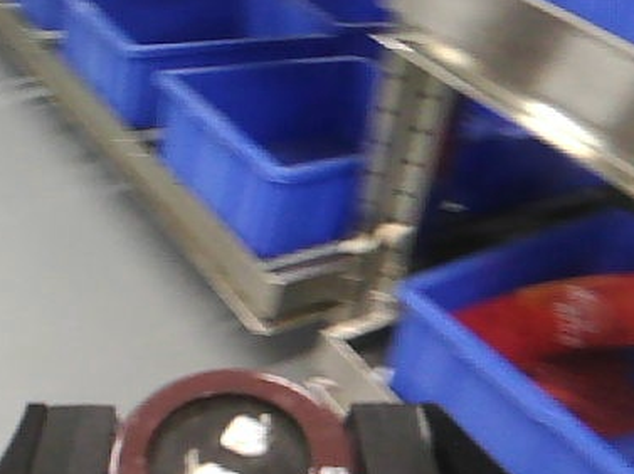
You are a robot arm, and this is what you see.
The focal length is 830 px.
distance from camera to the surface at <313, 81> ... 1.53 metres.
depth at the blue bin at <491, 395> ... 0.99 metres.
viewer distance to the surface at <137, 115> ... 1.47 metres.
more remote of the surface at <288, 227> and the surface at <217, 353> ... The surface at <217, 353>.
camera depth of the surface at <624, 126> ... 0.73 metres.
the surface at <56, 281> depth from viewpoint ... 1.64 metres.
